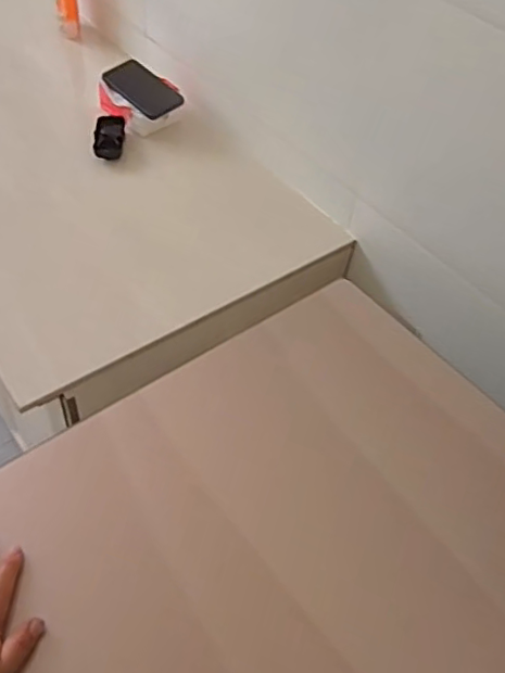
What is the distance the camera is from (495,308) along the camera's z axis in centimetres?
87.7

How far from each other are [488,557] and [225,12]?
832mm

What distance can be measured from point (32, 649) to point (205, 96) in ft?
2.878

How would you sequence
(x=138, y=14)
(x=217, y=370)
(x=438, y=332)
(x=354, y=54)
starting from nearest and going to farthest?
1. (x=217, y=370)
2. (x=354, y=54)
3. (x=438, y=332)
4. (x=138, y=14)

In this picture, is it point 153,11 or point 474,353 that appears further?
point 153,11

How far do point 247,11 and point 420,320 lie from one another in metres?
0.522

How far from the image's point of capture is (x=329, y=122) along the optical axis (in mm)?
920

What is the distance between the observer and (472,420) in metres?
0.679

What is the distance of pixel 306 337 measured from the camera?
2.376 ft

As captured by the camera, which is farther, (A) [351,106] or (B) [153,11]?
(B) [153,11]

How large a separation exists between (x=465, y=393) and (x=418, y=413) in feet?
0.202

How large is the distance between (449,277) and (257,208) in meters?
0.321

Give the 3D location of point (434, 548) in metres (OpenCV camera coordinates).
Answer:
(0.162, 0.191, 0.600)

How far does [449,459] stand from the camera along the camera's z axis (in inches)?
25.52

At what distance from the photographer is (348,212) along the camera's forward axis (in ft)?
3.123

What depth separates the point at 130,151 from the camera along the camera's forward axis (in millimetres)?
1060

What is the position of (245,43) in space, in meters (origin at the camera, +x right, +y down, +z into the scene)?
(-0.011, -0.441, 0.954)

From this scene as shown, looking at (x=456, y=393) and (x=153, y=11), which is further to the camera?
(x=153, y=11)

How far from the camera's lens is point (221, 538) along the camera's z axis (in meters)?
0.579

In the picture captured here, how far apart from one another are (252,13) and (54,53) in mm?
834

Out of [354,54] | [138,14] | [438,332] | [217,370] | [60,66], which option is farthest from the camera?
[60,66]

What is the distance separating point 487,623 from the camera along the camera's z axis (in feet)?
1.846

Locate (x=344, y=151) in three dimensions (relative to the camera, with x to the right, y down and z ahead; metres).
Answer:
(0.129, -0.264, 0.919)
